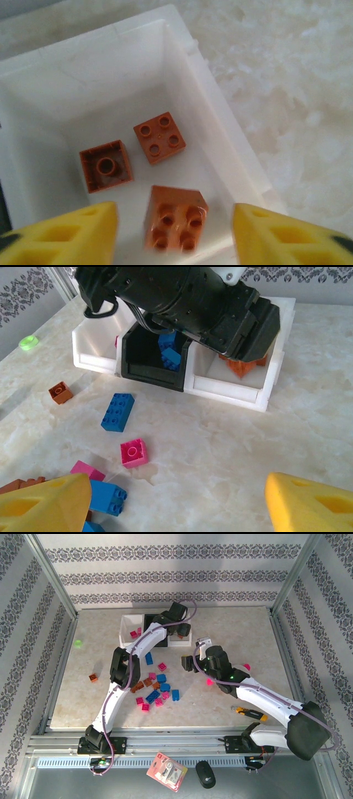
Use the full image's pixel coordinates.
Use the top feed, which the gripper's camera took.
Along the line the hand is pointing, how far ahead of the fingertips does the orange-brown brick at (175,225) lie? (Unit: mm) Roughly is fine. Digits only.
=> 19
sideways + vertical offset from gripper axis to the orange-brown brick at (175,225)
(Unit: mm) Roughly is fine. Digits only. Positive means right and down.
=> 1, 29
